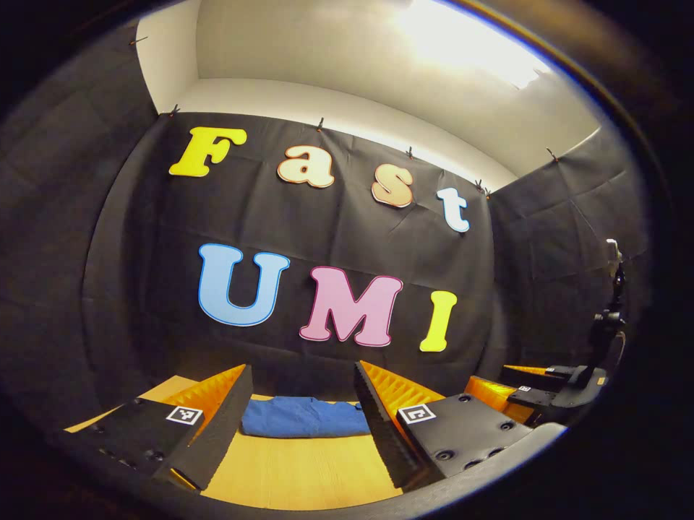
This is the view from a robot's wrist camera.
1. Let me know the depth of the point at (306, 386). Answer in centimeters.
75.4
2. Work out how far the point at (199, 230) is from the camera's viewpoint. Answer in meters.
0.732
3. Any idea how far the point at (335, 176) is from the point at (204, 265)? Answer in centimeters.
66.6
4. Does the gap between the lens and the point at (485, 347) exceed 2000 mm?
No.
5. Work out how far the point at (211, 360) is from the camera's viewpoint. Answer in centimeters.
68.6
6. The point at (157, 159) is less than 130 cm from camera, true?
Yes.
